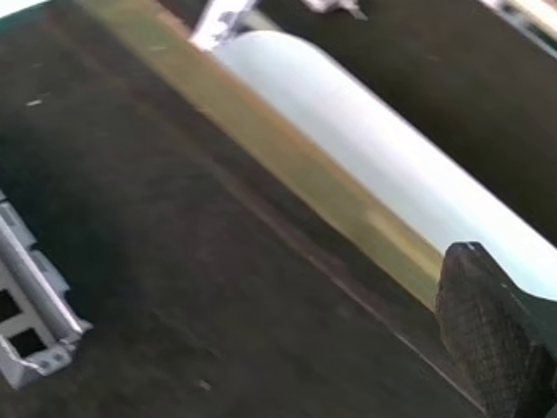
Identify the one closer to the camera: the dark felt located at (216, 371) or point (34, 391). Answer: point (34, 391)
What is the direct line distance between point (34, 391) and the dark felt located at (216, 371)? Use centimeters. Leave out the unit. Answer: 8.0
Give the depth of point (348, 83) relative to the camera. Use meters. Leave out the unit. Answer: 0.567
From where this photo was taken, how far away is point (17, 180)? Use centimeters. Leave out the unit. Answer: 31.9
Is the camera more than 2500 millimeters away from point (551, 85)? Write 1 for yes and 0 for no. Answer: 0
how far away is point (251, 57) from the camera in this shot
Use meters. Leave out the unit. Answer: 0.536
